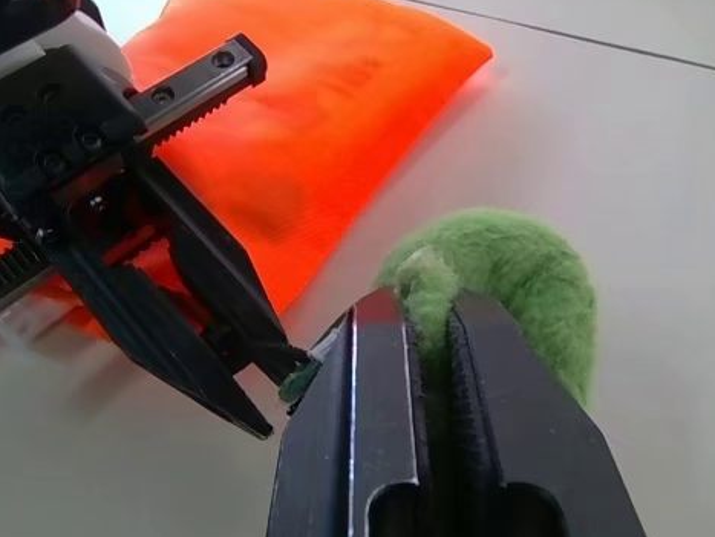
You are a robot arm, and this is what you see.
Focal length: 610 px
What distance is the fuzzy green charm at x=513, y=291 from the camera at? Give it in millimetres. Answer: Depth: 105 mm.
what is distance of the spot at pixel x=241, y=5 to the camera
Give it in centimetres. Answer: Approximately 28.3 cm.
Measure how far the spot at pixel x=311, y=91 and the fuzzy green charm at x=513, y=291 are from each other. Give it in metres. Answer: It's about 0.162 m.
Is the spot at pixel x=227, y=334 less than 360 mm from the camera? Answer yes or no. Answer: yes
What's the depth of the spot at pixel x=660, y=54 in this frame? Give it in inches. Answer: I'd say 10.4 in.
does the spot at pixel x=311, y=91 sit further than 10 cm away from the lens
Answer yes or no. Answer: yes
